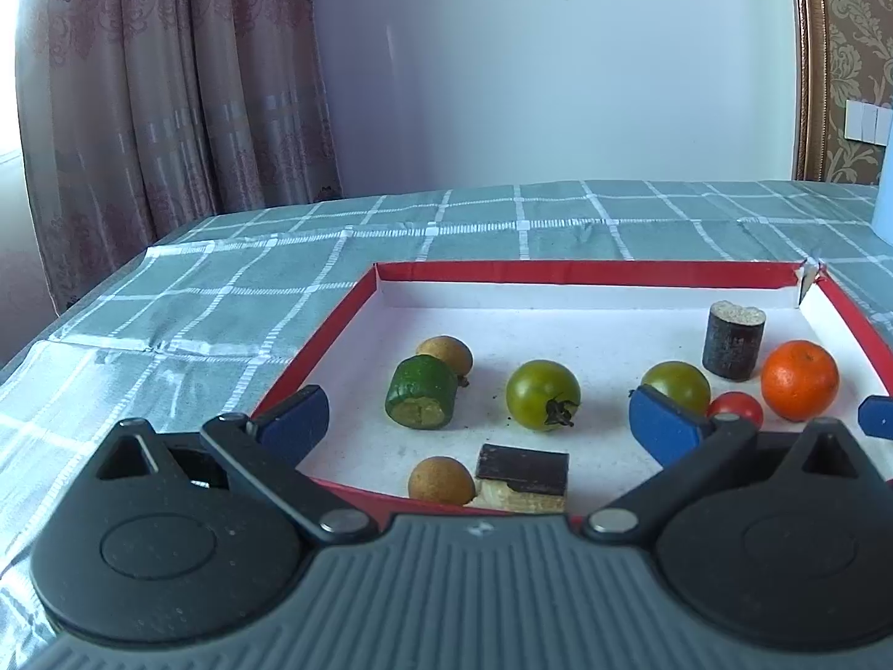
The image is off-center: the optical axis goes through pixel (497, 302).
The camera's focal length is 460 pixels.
Express the location of the dark cut cylinder relative to the camera as a 3D vector in centimetres, with the axes being x right, y forward, z up. Answer: (13.7, 21.9, -3.1)
